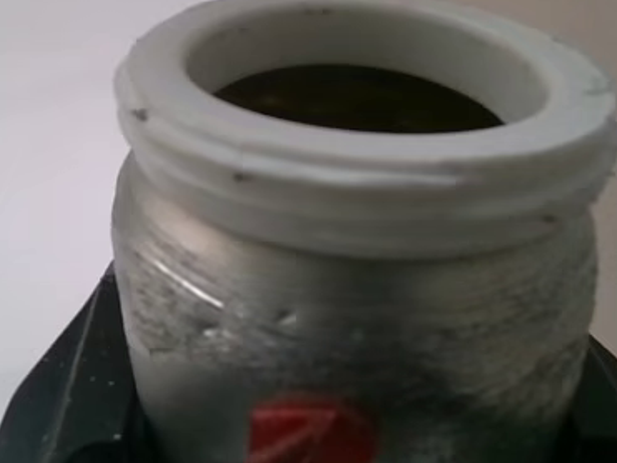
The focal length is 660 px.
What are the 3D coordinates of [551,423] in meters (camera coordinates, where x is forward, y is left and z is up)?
(0.065, -0.023, -0.018)

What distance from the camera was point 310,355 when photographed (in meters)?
0.054

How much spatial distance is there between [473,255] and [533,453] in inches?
0.91

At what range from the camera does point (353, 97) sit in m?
0.069

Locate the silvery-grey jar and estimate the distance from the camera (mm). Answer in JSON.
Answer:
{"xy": [351, 298], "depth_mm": 53}

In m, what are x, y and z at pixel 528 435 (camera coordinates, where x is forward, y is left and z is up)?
(0.063, -0.020, -0.019)

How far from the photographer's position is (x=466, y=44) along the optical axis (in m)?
0.064

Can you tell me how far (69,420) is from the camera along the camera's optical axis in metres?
0.059

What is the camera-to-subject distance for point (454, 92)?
67mm

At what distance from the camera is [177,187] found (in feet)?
0.173

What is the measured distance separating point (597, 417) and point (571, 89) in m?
0.032

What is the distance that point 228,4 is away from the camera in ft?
0.208

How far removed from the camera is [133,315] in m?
0.059
